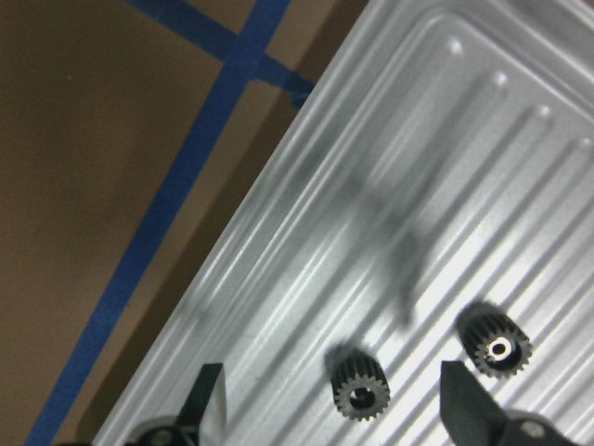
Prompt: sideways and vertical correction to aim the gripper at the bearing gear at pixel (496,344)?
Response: Right by 6.0 cm / up by 1.5 cm.

